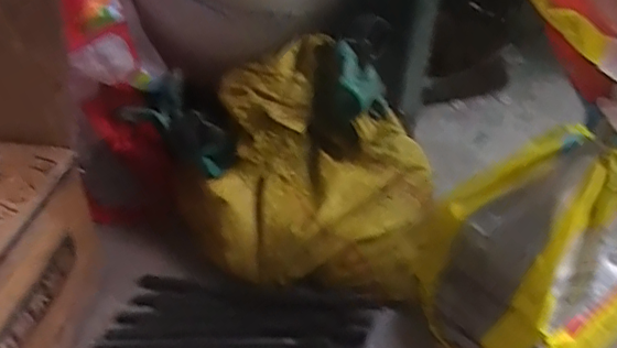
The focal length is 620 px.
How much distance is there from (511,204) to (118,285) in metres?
0.406

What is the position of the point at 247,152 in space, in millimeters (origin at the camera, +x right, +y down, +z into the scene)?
(-65, -23, 656)

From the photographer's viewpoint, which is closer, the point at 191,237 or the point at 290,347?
the point at 290,347

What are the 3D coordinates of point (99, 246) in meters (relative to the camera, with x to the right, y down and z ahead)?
(-0.231, 0.080, 0.687)

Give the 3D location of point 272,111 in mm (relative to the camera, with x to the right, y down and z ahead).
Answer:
(-38, -66, 660)

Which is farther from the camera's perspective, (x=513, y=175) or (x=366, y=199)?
(x=366, y=199)

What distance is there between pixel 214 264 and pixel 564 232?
35.0cm

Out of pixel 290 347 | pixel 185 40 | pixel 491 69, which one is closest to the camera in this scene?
pixel 290 347

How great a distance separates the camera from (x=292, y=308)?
0.643 meters

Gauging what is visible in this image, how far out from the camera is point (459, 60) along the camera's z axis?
0.975 m

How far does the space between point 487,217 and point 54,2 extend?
0.417 metres

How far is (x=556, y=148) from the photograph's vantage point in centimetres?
55.8

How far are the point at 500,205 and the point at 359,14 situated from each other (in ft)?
0.873

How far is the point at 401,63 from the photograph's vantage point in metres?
0.711

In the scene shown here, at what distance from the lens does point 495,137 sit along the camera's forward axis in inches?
35.33

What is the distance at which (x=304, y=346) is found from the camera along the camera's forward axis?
0.618m

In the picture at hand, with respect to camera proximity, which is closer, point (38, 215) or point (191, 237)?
point (38, 215)

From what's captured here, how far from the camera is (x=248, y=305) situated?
641mm

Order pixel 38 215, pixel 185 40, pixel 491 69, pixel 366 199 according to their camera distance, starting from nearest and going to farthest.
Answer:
pixel 38 215 → pixel 366 199 → pixel 185 40 → pixel 491 69

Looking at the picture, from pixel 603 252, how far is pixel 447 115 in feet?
1.303

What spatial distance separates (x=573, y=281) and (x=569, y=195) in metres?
0.074

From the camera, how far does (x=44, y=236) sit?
51.9 cm

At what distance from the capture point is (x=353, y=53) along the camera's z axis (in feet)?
2.197
